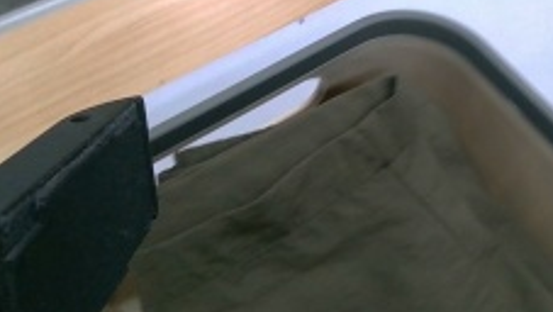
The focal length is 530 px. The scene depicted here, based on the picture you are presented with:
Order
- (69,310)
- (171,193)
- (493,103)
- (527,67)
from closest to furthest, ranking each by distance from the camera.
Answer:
(69,310)
(171,193)
(493,103)
(527,67)

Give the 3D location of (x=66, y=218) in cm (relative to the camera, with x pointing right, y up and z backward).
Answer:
(-2.6, -0.8, -7.4)

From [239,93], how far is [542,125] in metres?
0.113

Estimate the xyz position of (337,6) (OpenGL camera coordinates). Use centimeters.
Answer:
(3.8, 9.4, -32.4)

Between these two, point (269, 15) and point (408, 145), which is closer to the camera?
point (408, 145)

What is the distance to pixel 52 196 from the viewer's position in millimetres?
71

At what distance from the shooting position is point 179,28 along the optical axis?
34.9 centimetres

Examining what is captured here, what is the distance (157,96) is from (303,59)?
13.0cm

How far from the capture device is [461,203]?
0.659 feet

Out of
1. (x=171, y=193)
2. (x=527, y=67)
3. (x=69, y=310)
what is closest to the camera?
(x=69, y=310)

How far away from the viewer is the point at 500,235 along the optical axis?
21.1 cm

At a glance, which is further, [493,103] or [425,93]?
[425,93]

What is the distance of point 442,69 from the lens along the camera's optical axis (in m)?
0.214

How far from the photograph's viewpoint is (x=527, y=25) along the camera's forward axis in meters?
0.311

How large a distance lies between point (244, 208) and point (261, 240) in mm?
13

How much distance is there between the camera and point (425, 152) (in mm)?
197

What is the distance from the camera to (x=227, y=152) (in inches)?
7.26

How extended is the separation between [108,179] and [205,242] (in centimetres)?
10.2

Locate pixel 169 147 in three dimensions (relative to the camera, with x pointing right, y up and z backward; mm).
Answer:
(-36, 3, -191)

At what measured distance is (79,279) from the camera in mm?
77

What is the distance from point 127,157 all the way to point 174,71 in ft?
0.838

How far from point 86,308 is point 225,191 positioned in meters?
0.103

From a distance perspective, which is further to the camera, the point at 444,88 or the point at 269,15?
the point at 269,15
